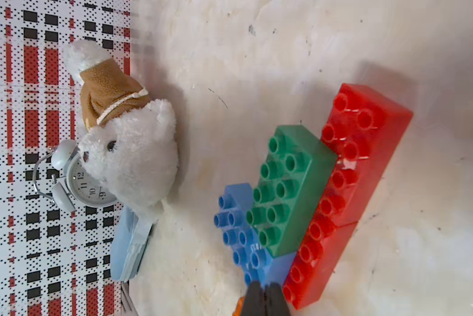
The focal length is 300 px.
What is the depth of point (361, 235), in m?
0.17
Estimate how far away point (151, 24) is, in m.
0.50
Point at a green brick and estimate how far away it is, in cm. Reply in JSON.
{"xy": [296, 169], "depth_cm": 15.0}
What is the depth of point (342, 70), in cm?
17.9
